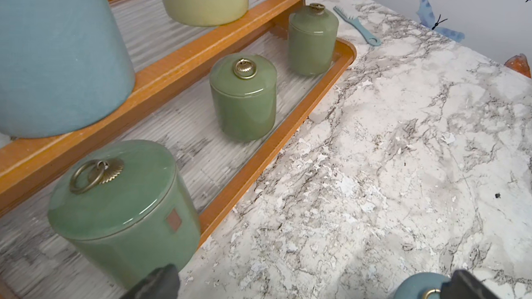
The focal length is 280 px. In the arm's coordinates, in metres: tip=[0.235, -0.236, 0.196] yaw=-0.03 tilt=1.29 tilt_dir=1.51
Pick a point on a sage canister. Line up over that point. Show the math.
Sage canister: pixel (243, 74)
Spot straight below the gripper: below the picture
Gap right in the picture: about -0.059 m
Gap up in the picture: about 0.213 m
Picture right, in the arm's axes = (cos(yaw), sin(yaw)) = (cos(-0.03), sin(-0.03)) = (1.000, -0.030)
Picture up, in the arm's axes = (-sin(yaw), cos(yaw)) = (0.030, 1.000)
Move = gap right * picture right + gap up * picture up = -0.059 * (1.000, -0.030) + 0.213 * (0.030, 1.000) = (-0.053, 0.215) m
Goal = tip + move = (0.235, -0.236) + (-0.053, 0.215) = (0.182, -0.021) m
Length of the move = sqrt((-0.053)^2 + 0.215^2) = 0.221 m
Lined up before the move (within 0.02 m)? 0.221 >= 0.02, so no
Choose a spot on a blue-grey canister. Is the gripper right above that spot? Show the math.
Blue-grey canister: pixel (9, 21)
Spot straight below the gripper: below the picture
Gap right in the picture: about -0.128 m
Gap up in the picture: about 0.075 m
Picture right, in the arm's axes = (cos(yaw), sin(yaw)) = (cos(-0.03), sin(-0.03)) = (1.000, -0.030)
Picture up, in the arm's axes = (-sin(yaw), cos(yaw)) = (0.030, 1.000)
Move = gap right * picture right + gap up * picture up = -0.128 * (1.000, -0.030) + 0.075 * (0.030, 1.000) = (-0.126, 0.079) m
Goal = tip + move = (0.235, -0.236) + (-0.126, 0.079) = (0.109, -0.157) m
Length of the move = sqrt((-0.126)^2 + 0.079^2) = 0.149 m
Lined up (within 0.02 m)? 0.149 >= 0.02, so no
